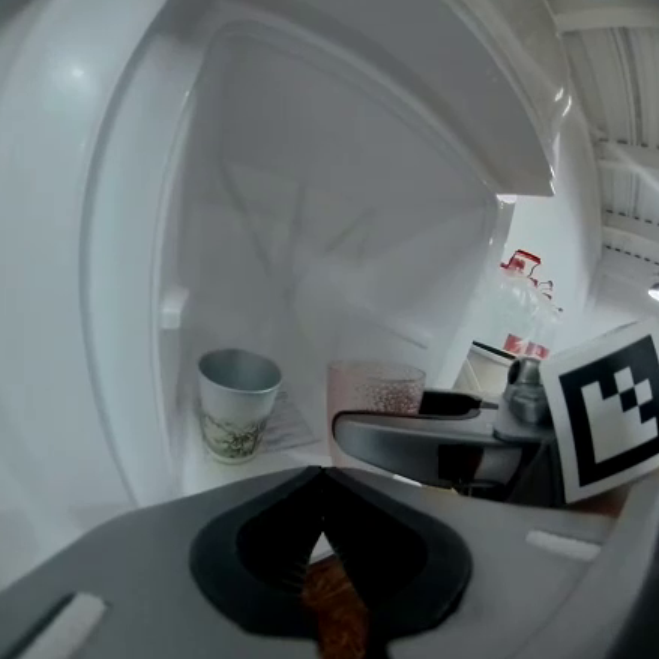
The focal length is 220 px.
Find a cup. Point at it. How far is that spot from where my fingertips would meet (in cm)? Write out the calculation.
Where the fingertips would meet: pixel (338, 461), depth ≈ 11.0 cm
Cup: pixel (239, 383), depth ≈ 21.4 cm
Forward = object depth - fingertip depth = 21.4 - 11.0 = 10.4 cm
Right of the fingertips ≈ -9.1 cm
Down from the fingertips ≈ -2.8 cm
Distance = √(forward² + right² + down²) = √(10.4² + (-9.1)² + (-2.8)²) = 14.1 cm
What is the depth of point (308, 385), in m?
0.352
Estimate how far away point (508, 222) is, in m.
0.165
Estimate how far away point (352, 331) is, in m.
0.338
